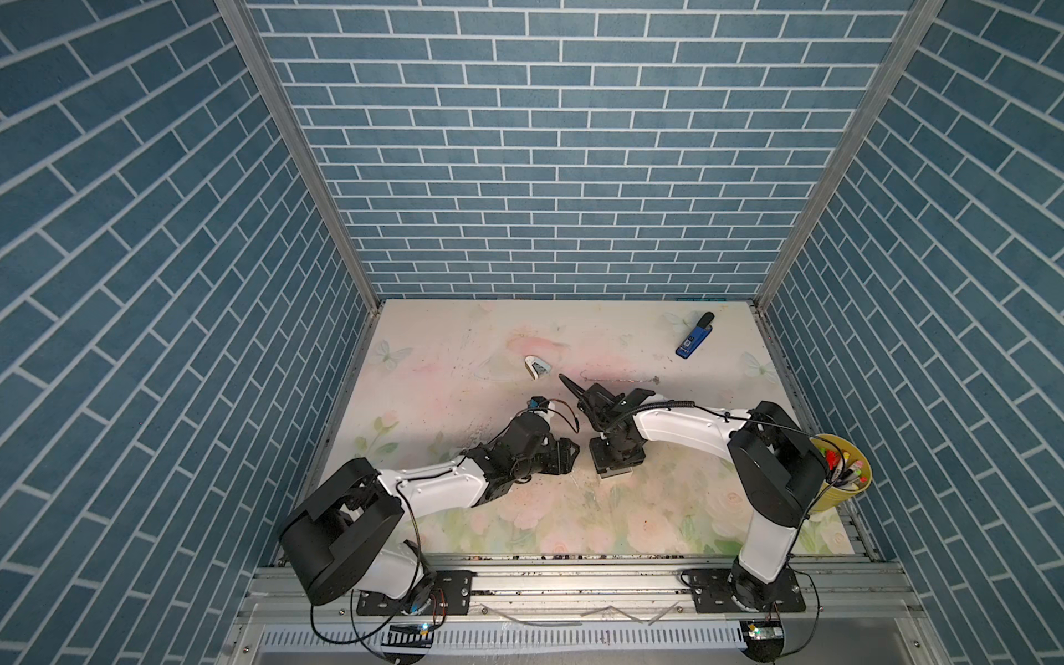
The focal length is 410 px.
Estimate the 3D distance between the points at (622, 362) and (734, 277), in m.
0.436
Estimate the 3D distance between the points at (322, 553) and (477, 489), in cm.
21.8
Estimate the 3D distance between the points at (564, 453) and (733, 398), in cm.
50.8
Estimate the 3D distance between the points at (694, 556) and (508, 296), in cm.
83.2
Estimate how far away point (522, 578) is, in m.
0.777
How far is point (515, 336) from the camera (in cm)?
115.8
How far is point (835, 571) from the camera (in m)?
0.795
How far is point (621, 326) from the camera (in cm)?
118.5
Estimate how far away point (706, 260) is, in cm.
116.2
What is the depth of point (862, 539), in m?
0.862
